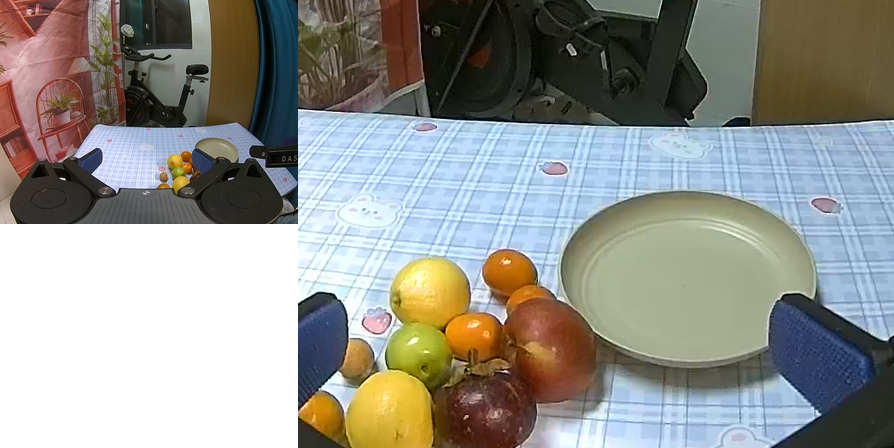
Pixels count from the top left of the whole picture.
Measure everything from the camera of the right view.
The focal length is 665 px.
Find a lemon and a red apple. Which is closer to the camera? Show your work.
Lemon: at (430, 293), depth ≈ 44.7 cm
Red apple: at (556, 348), depth ≈ 40.0 cm
Comparison: 40.0 < 44.7
Closer to the camera: red apple
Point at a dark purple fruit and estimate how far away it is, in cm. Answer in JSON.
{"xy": [484, 412], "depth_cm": 35.9}
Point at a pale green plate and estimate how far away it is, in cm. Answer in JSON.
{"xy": [688, 275], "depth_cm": 51.3}
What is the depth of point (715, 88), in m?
1.567
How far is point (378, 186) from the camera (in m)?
0.658
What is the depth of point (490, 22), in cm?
150.6
